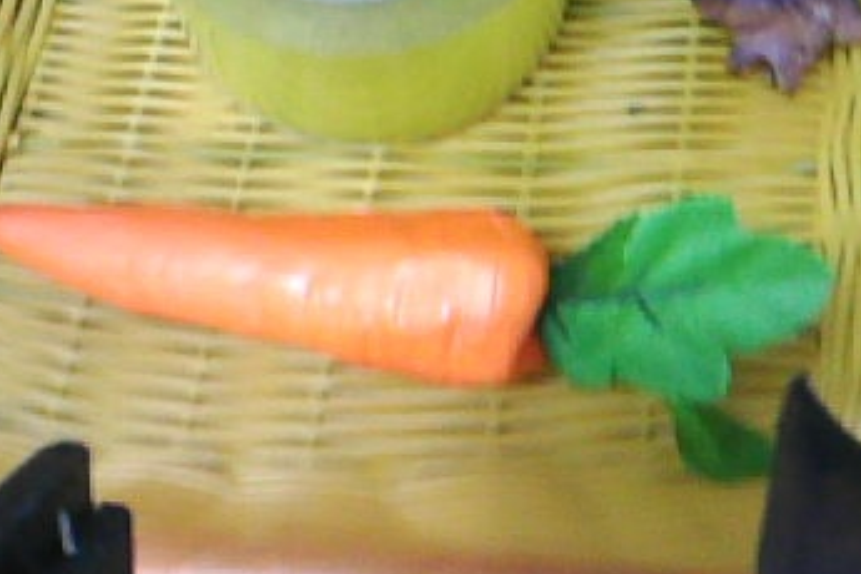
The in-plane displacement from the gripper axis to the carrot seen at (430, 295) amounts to 0.001 m to the left and 0.043 m down.
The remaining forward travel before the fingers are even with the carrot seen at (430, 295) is 0.139 m.
